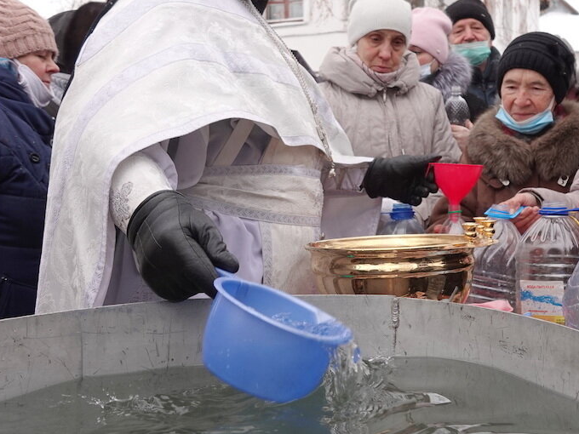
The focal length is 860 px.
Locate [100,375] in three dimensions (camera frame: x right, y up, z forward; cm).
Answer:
(-36, -30, 162)

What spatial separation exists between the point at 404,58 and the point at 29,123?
88.6 inches

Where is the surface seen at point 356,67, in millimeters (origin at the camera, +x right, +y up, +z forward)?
(363, 810, 4677)

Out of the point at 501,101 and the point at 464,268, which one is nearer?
the point at 464,268

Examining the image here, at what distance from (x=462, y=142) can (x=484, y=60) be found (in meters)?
1.29

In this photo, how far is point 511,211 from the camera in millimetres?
2699

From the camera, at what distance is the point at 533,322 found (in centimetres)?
133

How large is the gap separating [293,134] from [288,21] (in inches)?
628

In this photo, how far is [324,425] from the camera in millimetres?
1297

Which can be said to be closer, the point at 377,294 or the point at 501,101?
the point at 377,294

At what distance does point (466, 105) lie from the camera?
555 centimetres

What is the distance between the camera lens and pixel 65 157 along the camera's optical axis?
2.13 m

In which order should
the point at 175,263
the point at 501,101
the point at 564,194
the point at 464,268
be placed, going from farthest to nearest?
1. the point at 501,101
2. the point at 564,194
3. the point at 464,268
4. the point at 175,263

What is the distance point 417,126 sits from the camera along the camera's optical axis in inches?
185

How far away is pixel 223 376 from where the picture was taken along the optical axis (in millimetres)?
1310

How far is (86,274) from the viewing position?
206cm

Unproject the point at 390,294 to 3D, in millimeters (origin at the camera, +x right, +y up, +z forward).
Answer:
(222, -169, 1881)

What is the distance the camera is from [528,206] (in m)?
3.17

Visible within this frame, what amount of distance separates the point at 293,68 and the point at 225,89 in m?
0.47

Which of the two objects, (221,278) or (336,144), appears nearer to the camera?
(221,278)

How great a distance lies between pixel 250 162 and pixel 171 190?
0.51 metres

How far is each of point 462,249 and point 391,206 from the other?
112 centimetres

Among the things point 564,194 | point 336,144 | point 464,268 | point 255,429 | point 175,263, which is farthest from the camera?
point 564,194
